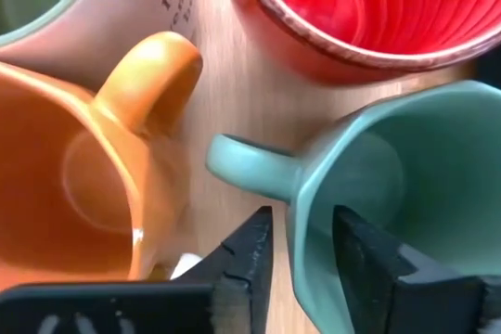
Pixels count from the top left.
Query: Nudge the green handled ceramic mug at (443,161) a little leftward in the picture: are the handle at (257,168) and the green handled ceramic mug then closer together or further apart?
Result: closer together
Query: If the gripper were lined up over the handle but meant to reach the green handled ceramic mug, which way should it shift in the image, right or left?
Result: right
